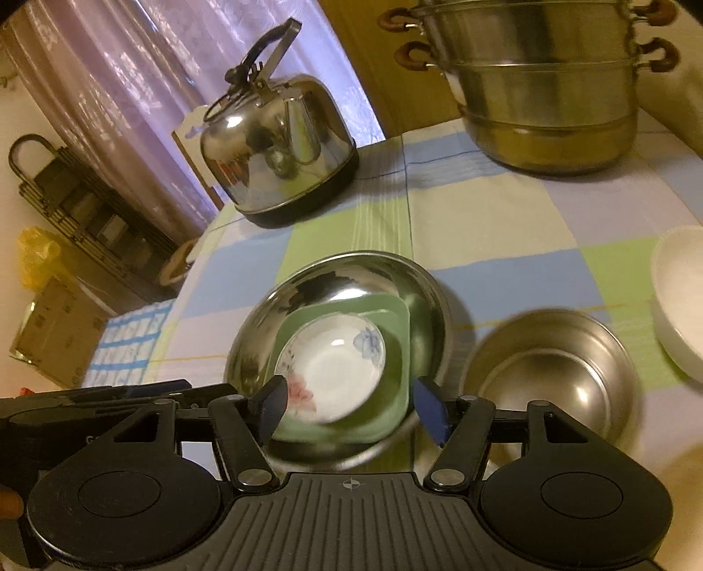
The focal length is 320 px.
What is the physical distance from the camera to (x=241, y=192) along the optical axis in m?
0.455

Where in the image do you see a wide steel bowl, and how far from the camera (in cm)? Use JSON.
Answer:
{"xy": [429, 294], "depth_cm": 25.7}

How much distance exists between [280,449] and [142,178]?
2007 millimetres

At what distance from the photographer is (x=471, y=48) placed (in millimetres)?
241

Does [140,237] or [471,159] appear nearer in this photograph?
[471,159]

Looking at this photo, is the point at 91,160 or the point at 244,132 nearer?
the point at 244,132

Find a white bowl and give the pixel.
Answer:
[681,299]

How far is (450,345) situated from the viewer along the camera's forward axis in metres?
0.221

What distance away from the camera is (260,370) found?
0.999 feet

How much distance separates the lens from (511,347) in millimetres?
209

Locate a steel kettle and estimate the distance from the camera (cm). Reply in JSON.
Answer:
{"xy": [281, 154], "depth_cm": 40.1}

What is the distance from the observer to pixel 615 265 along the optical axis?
0.724 ft

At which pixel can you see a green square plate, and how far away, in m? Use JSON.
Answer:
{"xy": [396, 395], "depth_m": 0.244}

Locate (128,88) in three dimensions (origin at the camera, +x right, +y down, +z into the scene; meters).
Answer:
(-1.135, -1.111, 1.127)

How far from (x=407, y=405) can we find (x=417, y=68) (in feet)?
1.318

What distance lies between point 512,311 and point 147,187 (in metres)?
2.090

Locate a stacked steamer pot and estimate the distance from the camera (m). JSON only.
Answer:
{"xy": [545, 84], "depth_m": 0.222}

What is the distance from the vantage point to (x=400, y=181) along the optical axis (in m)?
0.434

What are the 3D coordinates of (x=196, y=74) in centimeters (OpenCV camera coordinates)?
(-69.9, -105.6, 111.5)

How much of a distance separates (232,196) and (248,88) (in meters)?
0.173

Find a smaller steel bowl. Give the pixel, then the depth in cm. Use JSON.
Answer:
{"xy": [554, 378], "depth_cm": 19.8}

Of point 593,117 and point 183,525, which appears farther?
point 593,117

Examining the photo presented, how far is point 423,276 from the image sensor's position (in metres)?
0.269
